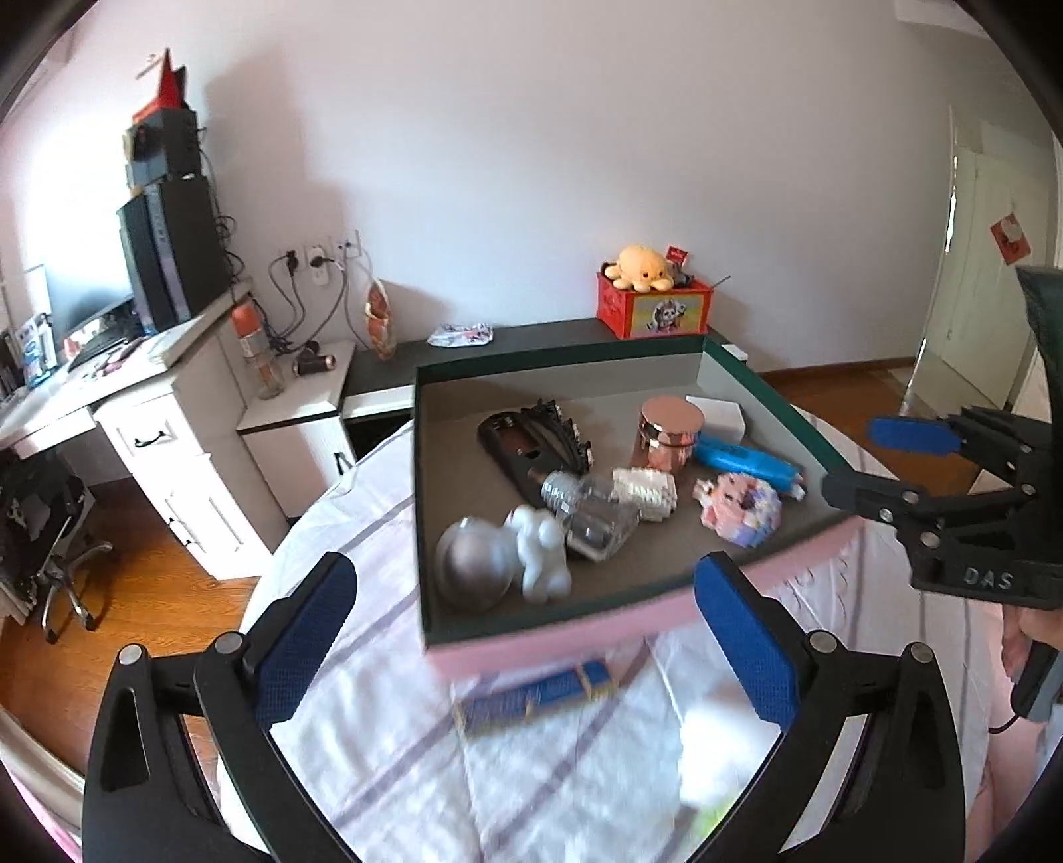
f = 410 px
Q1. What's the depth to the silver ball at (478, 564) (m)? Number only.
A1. 0.199

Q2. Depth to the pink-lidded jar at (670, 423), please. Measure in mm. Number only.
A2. 258

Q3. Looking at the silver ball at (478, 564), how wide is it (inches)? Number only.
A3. 1.7

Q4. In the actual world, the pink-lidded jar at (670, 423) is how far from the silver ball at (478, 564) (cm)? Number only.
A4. 15.2

